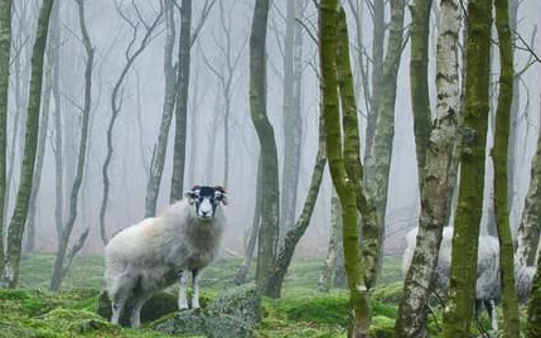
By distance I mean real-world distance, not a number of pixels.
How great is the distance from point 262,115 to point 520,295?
6.47 m

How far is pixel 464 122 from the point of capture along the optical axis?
22.4ft

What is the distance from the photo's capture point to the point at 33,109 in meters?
17.7

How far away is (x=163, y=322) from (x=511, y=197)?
2093 cm

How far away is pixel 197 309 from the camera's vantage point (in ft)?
42.8

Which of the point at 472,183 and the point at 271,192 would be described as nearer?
the point at 472,183

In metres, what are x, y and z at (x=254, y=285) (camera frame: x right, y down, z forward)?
(-0.27, 1.92, 14.14)

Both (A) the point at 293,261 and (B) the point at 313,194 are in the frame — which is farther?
(A) the point at 293,261

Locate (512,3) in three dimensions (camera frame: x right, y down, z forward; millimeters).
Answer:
(8154, -5572, 29169)

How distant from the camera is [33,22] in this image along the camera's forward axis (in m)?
50.0

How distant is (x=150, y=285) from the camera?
15.2 metres

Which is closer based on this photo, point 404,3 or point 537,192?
point 537,192

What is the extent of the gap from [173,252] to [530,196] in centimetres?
626

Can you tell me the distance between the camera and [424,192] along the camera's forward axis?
9929mm

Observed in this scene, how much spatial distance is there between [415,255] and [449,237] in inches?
237

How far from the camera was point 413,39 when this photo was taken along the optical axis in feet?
40.5

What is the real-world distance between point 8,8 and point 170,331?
8.73 m

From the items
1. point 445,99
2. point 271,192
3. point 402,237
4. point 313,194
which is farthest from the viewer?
point 402,237

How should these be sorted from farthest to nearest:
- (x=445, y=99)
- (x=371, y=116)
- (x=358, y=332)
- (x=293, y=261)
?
(x=293, y=261)
(x=371, y=116)
(x=445, y=99)
(x=358, y=332)

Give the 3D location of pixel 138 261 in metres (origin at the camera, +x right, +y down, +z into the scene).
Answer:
(-2.31, 1.63, 15.10)

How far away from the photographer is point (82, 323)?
12162 millimetres

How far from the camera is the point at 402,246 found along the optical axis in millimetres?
47321

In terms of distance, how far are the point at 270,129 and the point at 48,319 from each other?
24.3ft
